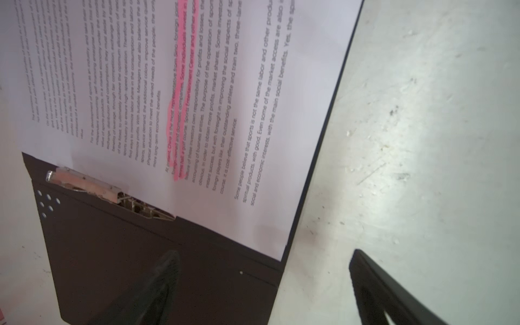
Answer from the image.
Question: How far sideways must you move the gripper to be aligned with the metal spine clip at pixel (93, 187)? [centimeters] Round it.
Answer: Best guess: 17 centimeters to the left.

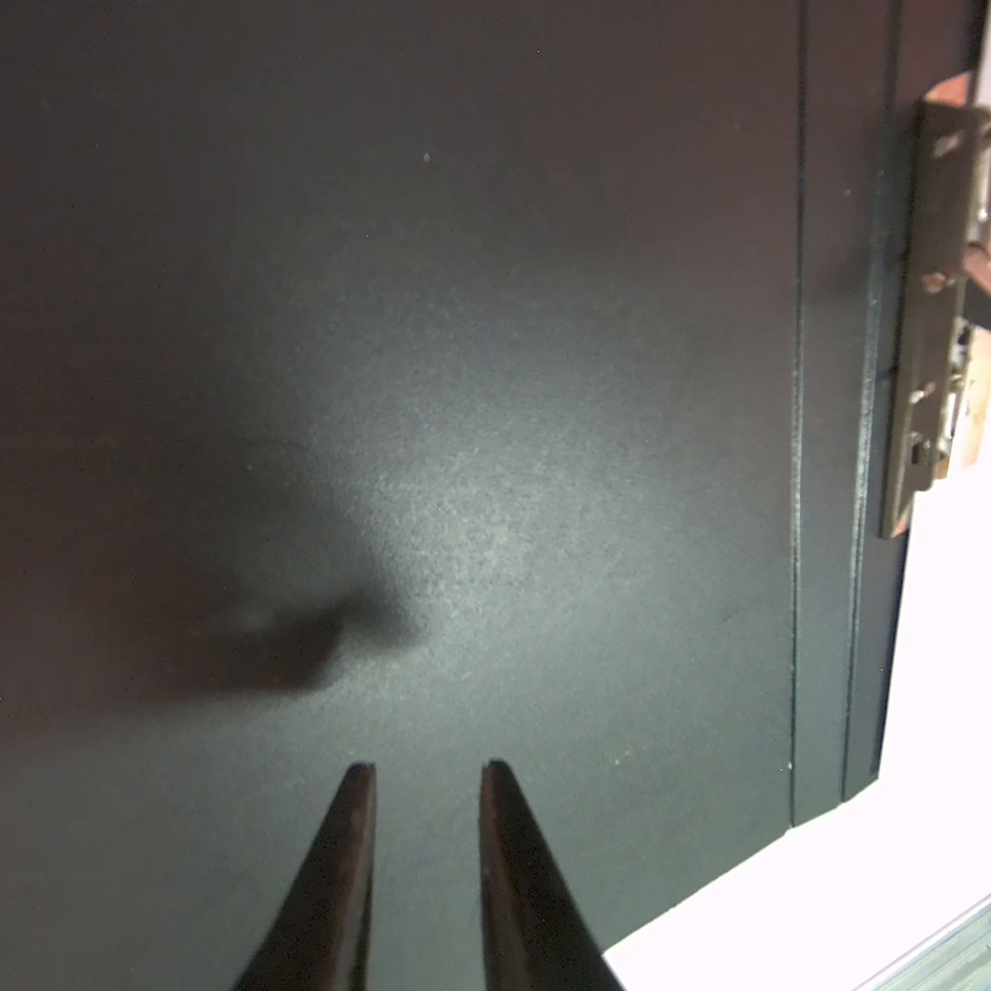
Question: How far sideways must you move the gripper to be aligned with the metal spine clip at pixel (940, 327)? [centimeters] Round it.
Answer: Best guess: 12 centimeters to the right.

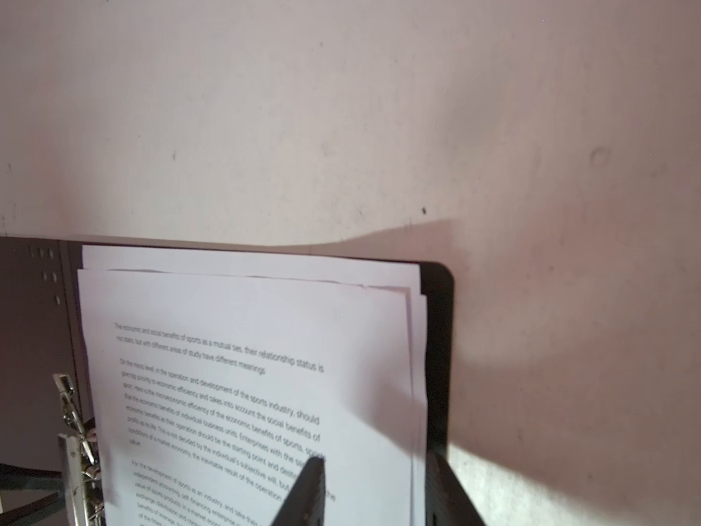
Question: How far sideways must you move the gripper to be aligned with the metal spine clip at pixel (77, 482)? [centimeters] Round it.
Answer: Best guess: 18 centimeters to the left.

